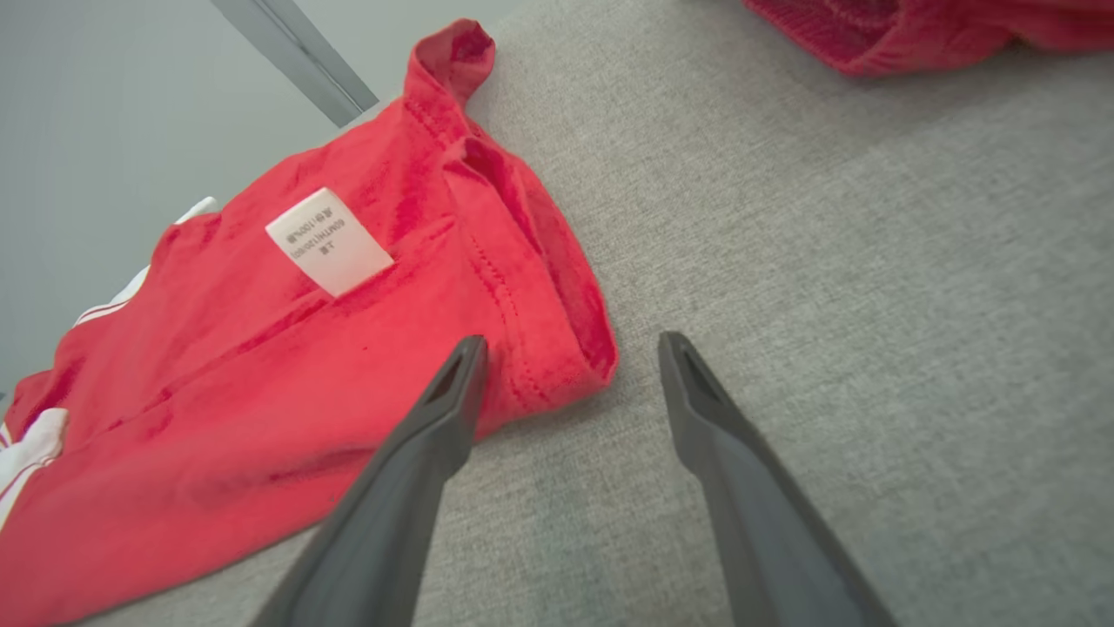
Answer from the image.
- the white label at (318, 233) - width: 34 mm.
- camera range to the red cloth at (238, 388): 169 mm.
